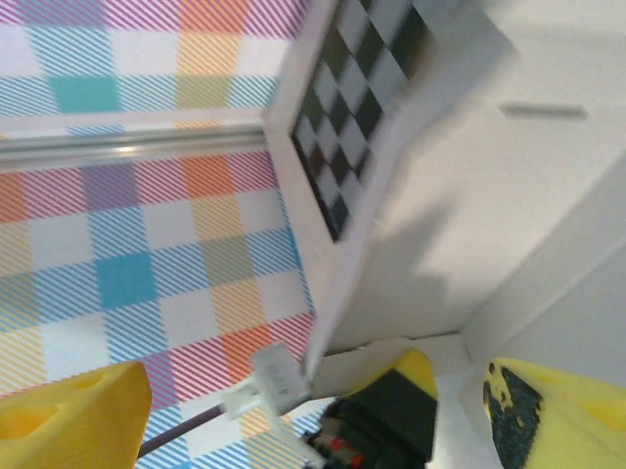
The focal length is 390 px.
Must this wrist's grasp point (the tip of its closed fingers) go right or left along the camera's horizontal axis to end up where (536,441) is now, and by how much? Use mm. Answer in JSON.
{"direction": "right", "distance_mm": 42}

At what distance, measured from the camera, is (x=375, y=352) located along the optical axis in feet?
0.848

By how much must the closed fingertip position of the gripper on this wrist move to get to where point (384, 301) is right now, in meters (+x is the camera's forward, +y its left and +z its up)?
(0.135, -0.044, -0.004)

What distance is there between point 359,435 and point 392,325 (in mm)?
70

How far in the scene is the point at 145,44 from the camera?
519mm

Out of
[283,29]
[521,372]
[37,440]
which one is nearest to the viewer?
[37,440]

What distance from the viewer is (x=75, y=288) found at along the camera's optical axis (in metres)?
0.619

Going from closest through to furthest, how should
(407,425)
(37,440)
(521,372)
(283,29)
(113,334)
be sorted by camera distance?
1. (37,440)
2. (521,372)
3. (407,425)
4. (283,29)
5. (113,334)

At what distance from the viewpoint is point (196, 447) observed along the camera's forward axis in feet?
1.991

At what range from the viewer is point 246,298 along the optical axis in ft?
2.325

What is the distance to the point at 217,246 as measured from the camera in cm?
72.0

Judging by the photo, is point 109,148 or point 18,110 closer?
point 18,110

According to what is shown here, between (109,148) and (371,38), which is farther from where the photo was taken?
(109,148)

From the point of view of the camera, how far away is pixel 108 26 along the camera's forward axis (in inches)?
18.86

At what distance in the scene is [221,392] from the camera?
645mm

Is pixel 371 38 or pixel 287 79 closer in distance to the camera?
pixel 371 38

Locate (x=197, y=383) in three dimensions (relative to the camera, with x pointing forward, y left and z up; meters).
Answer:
(0.637, 0.185, -0.246)

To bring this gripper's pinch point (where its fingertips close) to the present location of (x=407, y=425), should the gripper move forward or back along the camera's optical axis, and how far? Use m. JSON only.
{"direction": "forward", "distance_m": 0.144}

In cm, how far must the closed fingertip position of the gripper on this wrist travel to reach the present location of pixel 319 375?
15.8

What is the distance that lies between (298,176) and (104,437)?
1.930ft

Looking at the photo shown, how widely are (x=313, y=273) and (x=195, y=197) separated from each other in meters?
0.274

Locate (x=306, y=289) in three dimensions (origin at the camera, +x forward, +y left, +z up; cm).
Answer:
(75.1, 0.3, -10.5)

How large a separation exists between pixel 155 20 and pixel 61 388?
0.533m

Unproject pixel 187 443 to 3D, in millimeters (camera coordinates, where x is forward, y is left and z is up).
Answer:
(605, 192, -329)

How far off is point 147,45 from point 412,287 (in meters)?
0.502

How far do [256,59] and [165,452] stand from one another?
632 millimetres

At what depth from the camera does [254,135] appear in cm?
79.2
